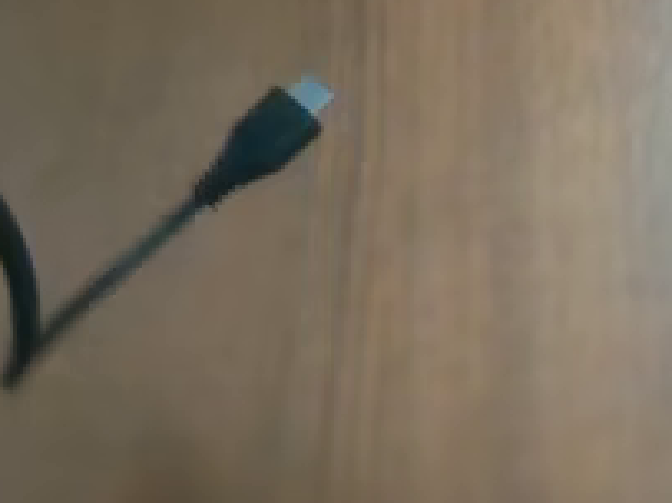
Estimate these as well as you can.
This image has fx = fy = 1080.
Q1. Which is closer to the camera if you compare the spot at pixel <173, 425> and the spot at pixel <64, 124>?
A1. spot at pixel <173, 425>

Q2. does the spot at pixel <620, 239> exceed 90 cm in distance from the camera
Reply YES or NO.
A2. NO.

Q3. What distance separates the spot at pixel <319, 474> from the spot at pixel <213, 296> in cm?
A3. 8.9

Q4. Which is farther away in this picture, the spot at pixel <398, 34> or the spot at pixel <319, 474>?
A4. spot at pixel <398, 34>

Q5. Is the spot at pixel <319, 292> less than 100 cm away from where the picture was taken? Reply YES or NO.
A5. YES.

